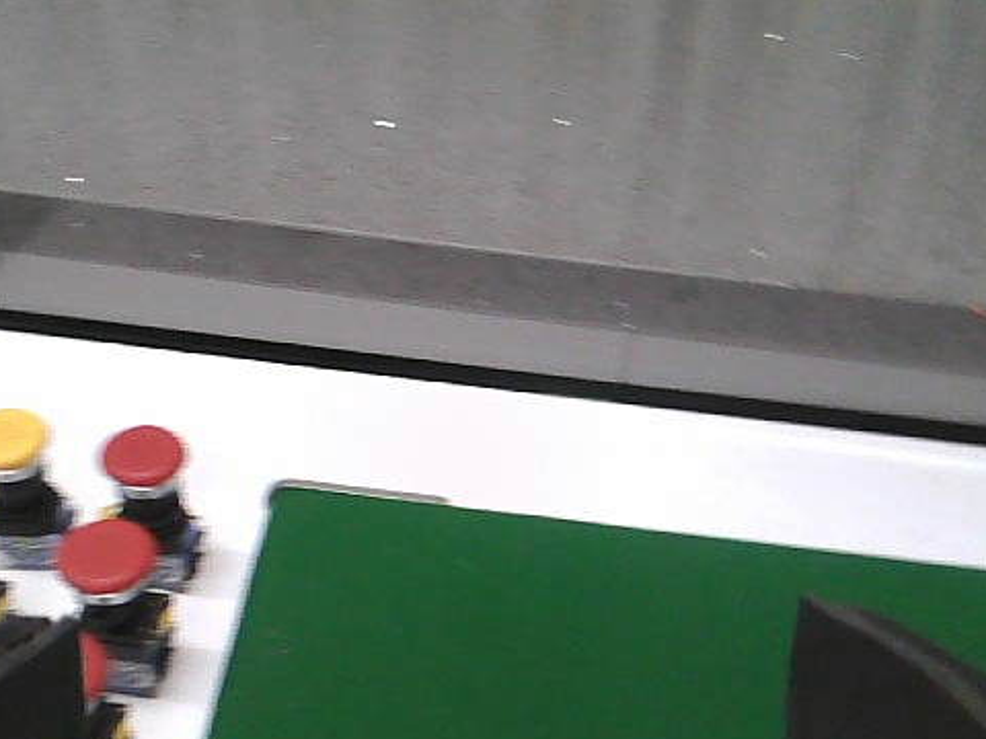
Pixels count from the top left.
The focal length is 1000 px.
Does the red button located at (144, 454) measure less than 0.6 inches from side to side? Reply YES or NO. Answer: NO
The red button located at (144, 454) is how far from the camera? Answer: 438 millimetres
